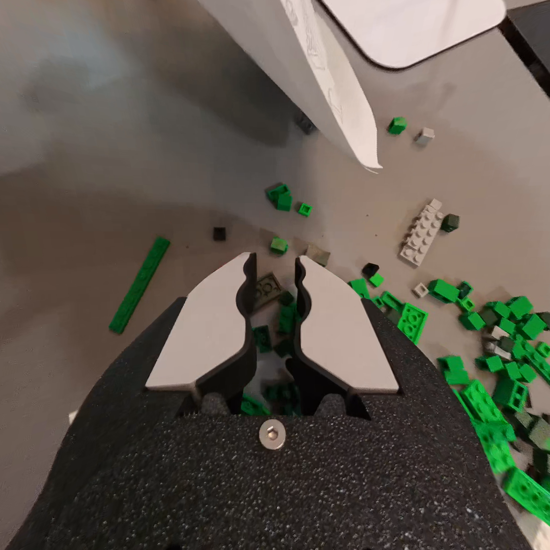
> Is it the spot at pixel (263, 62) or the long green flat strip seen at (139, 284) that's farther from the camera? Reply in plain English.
Of the spot at pixel (263, 62) and the long green flat strip seen at (139, 284), the more remote from the camera is the long green flat strip seen at (139, 284).
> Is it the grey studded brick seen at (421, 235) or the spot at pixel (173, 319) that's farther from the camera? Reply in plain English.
Of the grey studded brick seen at (421, 235) and the spot at pixel (173, 319), the more remote from the camera is the grey studded brick seen at (421, 235).
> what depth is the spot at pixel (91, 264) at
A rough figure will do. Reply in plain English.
Measured from the camera, the spot at pixel (91, 264) is 15 centimetres away.
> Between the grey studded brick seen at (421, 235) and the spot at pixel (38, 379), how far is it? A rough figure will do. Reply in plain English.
The distance separating the spot at pixel (38, 379) and the grey studded brick seen at (421, 235) is roughly 26 centimetres.
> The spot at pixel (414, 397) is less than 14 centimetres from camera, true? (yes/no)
Yes
